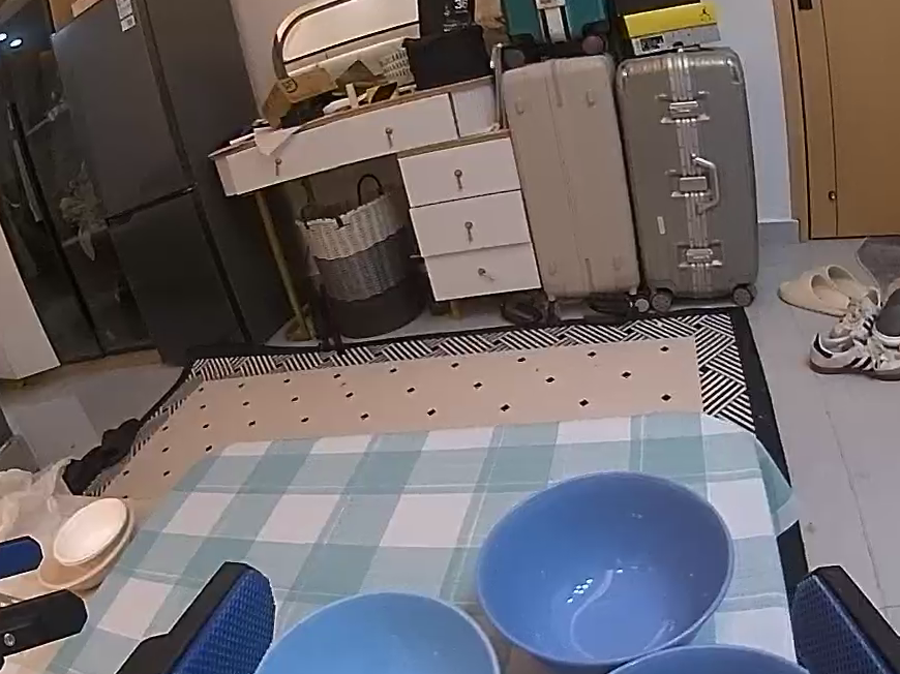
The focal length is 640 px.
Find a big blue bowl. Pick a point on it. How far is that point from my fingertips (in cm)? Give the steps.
Where the fingertips would meet: pixel (538, 570), depth ≈ 12.9 cm
Big blue bowl: pixel (604, 569), depth ≈ 53.7 cm
Forward = object depth - fingertip depth = 53.7 - 12.9 = 40.8 cm
Right of the fingertips ≈ 6.1 cm
Down from the fingertips ≈ 11.4 cm
Distance = √(forward² + right² + down²) = √(40.8² + 6.1² + 11.4²) = 42.8 cm
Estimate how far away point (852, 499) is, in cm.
124.2
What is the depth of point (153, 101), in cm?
186.5
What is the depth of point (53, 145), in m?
2.11
